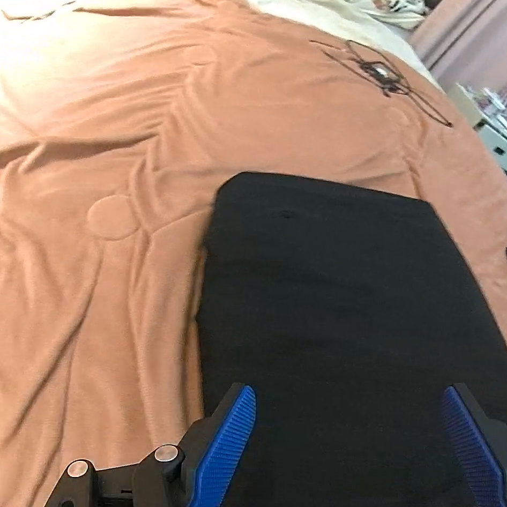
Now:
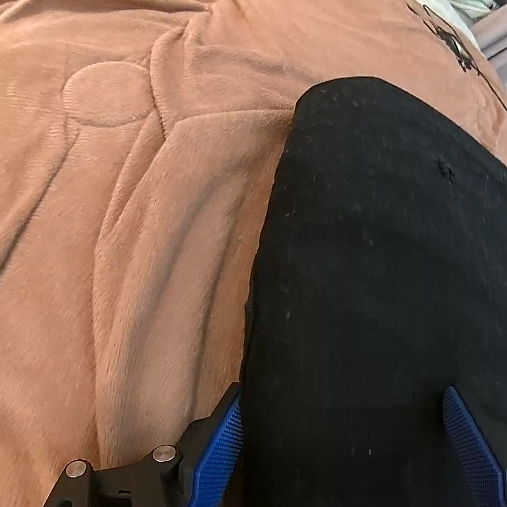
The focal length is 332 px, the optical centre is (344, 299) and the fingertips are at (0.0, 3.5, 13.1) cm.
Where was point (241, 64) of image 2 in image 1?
[185, 176]
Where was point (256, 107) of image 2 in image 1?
[197, 208]
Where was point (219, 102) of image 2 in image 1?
[175, 212]
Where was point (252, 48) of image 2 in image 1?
[190, 160]
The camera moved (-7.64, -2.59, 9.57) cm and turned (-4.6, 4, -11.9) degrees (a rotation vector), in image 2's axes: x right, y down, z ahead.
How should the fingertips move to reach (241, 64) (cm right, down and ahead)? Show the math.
In image 1: (185, 176)
Lens distortion: too large to triangulate
Depth ~ 15.7 cm
Right of the camera ~ -6.2 cm
Down from the camera ~ -14.3 cm
From the fingertips = (right, down, depth) - fingertips = (-6.2, -14.3, 15.7) - (0.0, 3.5, 13.1) = (-6.2, -17.8, 2.6) cm
Would closing now pinch that exact spot? no
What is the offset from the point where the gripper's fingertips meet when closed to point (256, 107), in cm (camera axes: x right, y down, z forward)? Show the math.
In image 1: (197, 208)
Lens distortion: too large to triangulate
Depth ~ 15.2 cm
Right of the camera ~ -4.7 cm
Down from the camera ~ -10.3 cm
From the fingertips = (right, down, depth) - fingertips = (-4.7, -10.3, 15.2) - (0.0, 3.5, 13.1) = (-4.7, -13.8, 2.1) cm
Would closing now pinch that exact spot? no
